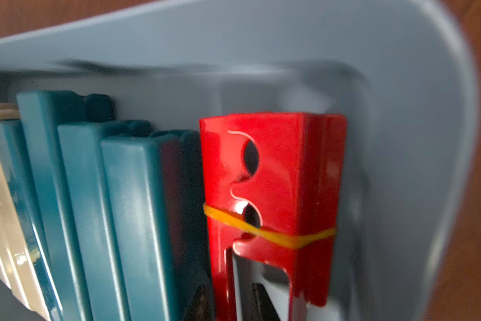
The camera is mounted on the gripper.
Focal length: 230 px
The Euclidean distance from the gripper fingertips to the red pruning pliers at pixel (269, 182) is 2.2 in.
